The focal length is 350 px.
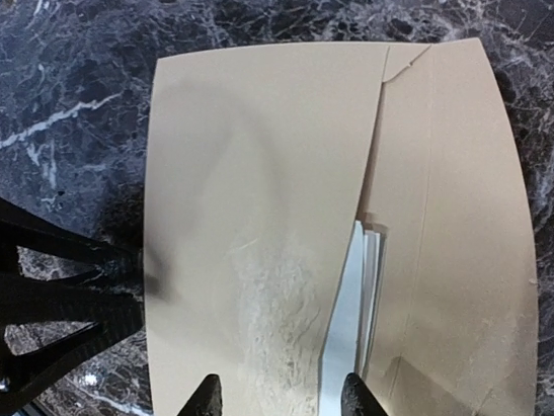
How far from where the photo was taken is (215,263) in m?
0.129

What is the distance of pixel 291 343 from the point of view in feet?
0.391

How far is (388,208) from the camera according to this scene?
0.107m

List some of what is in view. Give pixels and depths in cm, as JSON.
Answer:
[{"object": "envelope", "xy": [249, 172], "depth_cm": 12.2}]

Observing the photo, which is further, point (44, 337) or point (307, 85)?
point (44, 337)

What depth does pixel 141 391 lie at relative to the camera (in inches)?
6.19

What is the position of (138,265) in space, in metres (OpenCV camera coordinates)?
(-0.063, 0.026, 0.147)

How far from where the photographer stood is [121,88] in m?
0.147

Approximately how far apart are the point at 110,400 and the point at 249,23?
0.211 metres

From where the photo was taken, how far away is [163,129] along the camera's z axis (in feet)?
0.448

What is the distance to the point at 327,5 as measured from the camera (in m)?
0.110

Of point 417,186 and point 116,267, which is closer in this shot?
point 417,186

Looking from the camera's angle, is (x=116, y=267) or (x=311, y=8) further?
(x=116, y=267)

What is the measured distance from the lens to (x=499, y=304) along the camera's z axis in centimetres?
9.5

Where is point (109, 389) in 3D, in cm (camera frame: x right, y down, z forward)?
(-9.8, 10.5, 16.8)

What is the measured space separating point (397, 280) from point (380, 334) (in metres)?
0.020

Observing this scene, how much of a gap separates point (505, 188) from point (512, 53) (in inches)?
1.80

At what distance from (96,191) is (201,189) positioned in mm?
66
